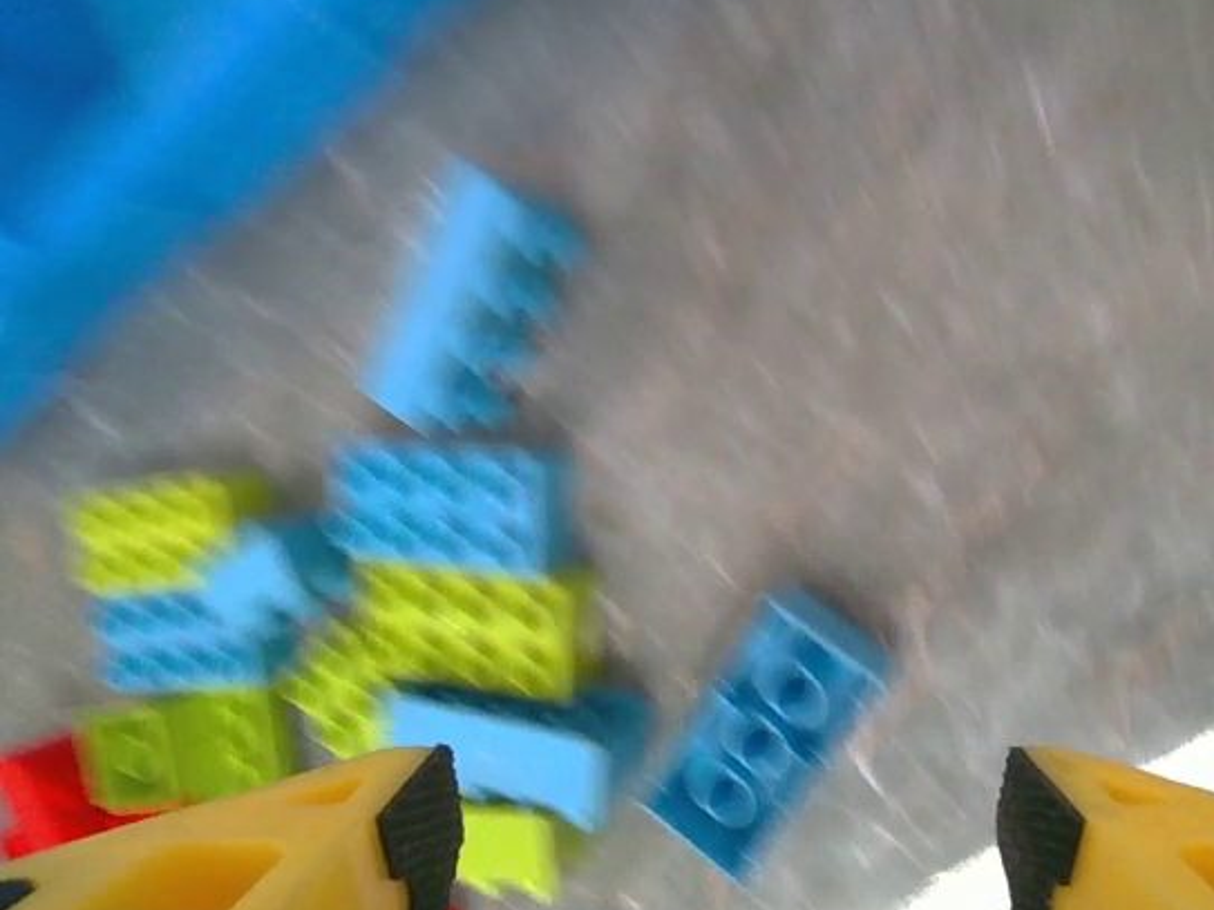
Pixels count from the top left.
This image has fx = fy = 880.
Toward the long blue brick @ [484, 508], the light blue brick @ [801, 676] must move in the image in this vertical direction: up.
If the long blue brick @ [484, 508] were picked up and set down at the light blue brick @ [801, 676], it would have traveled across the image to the right.
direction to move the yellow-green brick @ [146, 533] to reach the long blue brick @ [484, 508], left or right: right
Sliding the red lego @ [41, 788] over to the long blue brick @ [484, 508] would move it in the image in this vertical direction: up.
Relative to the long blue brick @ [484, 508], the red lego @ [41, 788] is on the left in the image.
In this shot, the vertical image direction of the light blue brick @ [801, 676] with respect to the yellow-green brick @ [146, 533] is down.
